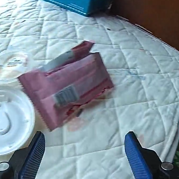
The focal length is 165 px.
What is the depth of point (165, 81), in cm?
29.9
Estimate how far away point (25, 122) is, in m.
0.202
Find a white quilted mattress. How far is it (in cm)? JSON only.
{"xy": [82, 36], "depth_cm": 34.4}
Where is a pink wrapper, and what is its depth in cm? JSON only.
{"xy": [68, 85], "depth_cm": 20.4}
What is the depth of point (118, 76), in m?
0.285
